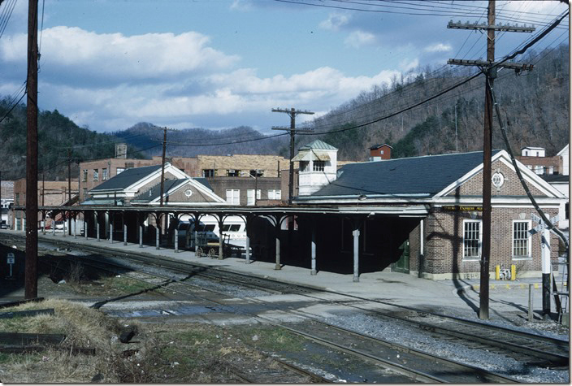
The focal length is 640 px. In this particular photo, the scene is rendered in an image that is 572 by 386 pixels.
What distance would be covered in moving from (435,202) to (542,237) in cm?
914

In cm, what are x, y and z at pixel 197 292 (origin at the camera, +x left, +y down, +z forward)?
(346, 385, 2484)

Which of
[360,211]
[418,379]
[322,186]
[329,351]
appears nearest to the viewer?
[418,379]

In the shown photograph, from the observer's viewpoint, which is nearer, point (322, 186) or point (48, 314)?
point (48, 314)

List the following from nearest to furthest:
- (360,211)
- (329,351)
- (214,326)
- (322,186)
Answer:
(329,351) → (214,326) → (360,211) → (322,186)

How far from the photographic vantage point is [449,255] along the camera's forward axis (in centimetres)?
2955

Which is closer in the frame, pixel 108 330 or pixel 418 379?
pixel 418 379

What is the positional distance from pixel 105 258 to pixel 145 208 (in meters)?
5.83

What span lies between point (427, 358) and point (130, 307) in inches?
406

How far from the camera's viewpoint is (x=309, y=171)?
41000 mm

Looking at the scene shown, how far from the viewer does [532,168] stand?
74.9 meters

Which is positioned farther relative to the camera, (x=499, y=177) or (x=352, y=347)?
(x=499, y=177)

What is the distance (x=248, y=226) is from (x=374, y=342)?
22575 mm

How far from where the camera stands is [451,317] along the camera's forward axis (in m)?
18.8

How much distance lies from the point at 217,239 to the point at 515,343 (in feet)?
111

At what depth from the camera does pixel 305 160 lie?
4131cm

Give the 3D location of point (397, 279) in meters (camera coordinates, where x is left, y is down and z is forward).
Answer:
(-5.14, 4.00, 29.45)

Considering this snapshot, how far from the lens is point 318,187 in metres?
41.0

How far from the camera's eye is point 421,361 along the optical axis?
13.1m

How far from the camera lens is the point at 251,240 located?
153 ft

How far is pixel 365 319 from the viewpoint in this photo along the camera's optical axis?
18.4m

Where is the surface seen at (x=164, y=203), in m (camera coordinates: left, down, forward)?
(11.34, 0.99, 59.72)

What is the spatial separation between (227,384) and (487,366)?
555 centimetres
